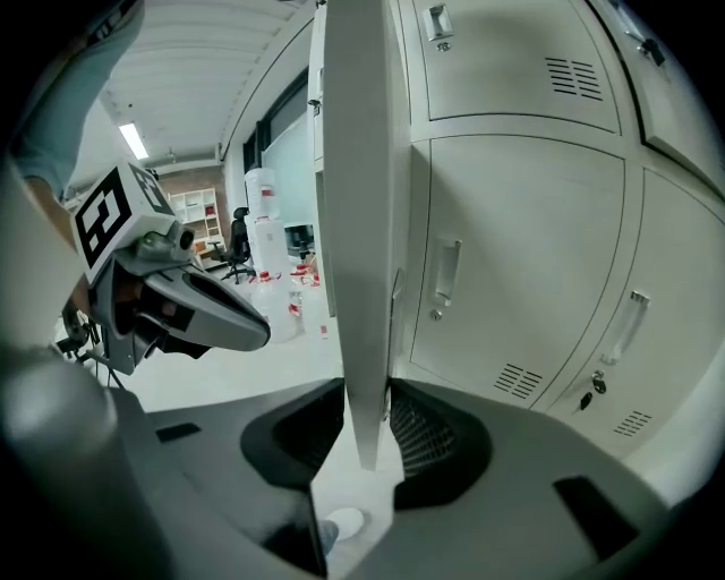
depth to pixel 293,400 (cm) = 7.4
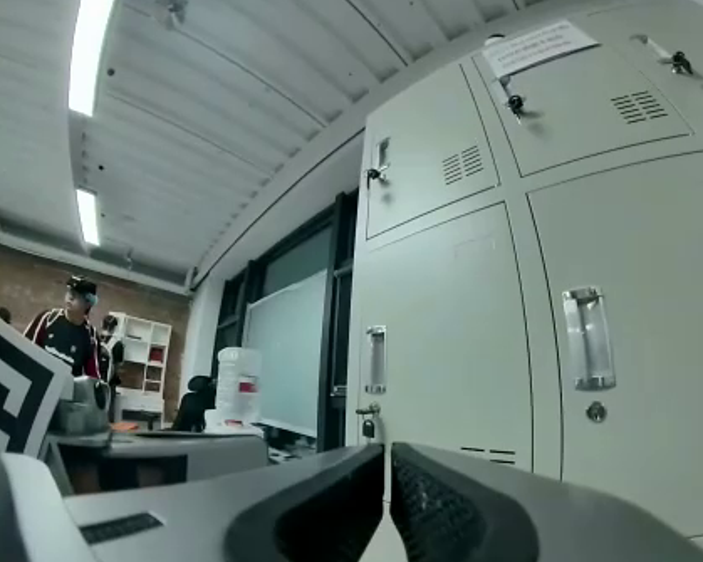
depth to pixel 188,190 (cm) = 236.2
